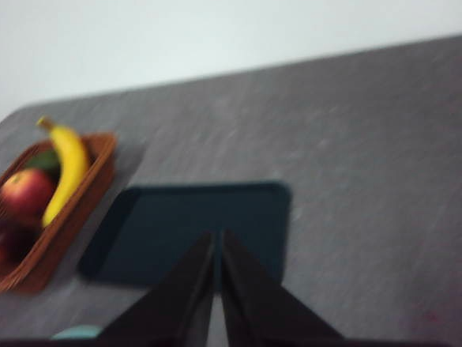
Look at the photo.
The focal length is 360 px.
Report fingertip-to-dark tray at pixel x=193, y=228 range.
About 35 centimeters
